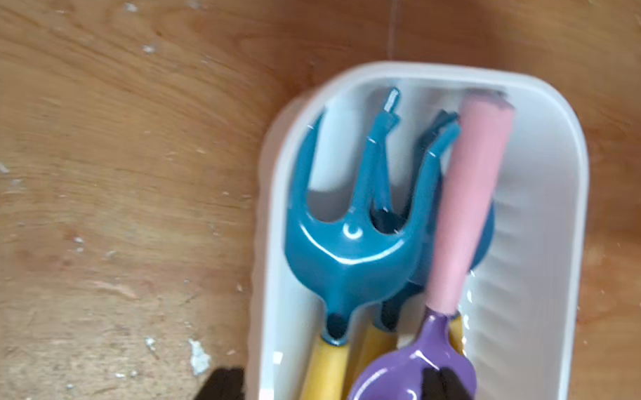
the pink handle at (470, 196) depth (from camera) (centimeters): 23.5
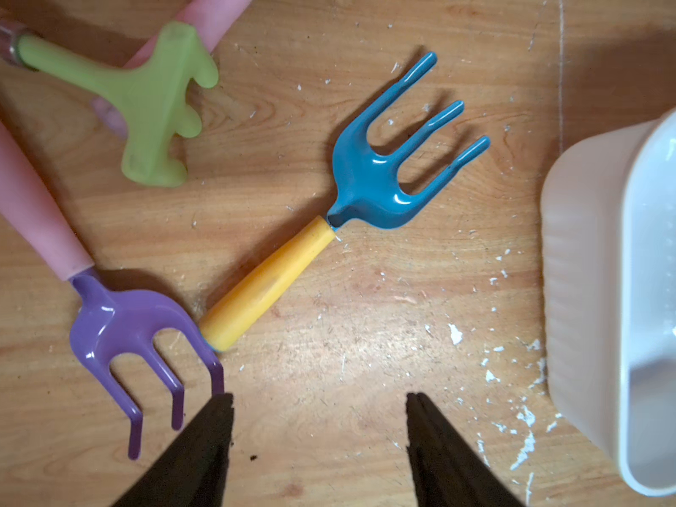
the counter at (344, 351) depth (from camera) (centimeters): 21.6
